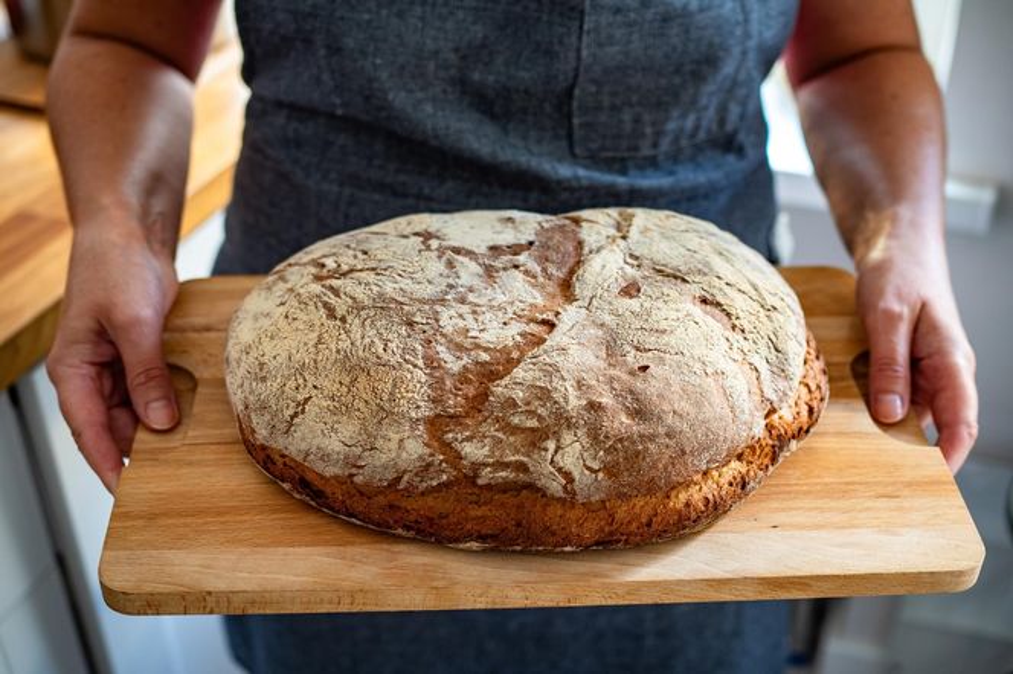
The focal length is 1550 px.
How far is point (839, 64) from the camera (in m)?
0.973
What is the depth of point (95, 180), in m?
0.882
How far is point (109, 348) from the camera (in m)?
0.828
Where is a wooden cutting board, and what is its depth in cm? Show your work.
Location: (356, 568)
Edge pixels: (112, 519), (966, 513)
Size in the image = √((966 − 112)² + (519 − 513)²) = 854 px
Real size ≈ 40.0 cm
Distance = focal length × real size / size in the image = 1550 × 40.0 / 854 = 72.6 cm
